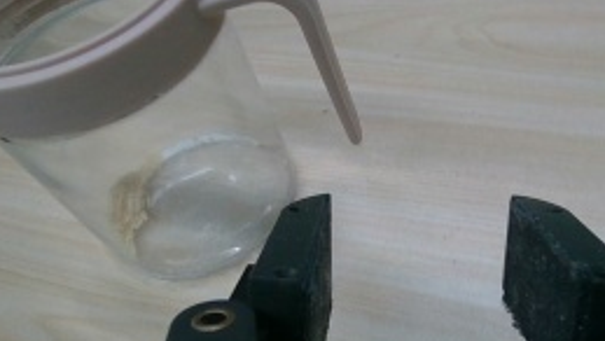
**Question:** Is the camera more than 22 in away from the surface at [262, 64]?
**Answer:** no

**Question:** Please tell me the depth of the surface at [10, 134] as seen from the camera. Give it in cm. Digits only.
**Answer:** 14.1

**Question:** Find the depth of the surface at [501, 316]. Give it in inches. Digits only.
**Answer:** 5.9

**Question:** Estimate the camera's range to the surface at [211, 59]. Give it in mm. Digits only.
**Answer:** 152

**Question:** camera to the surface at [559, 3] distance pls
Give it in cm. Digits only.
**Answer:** 24.6

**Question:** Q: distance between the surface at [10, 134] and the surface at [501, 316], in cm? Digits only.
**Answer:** 14.6

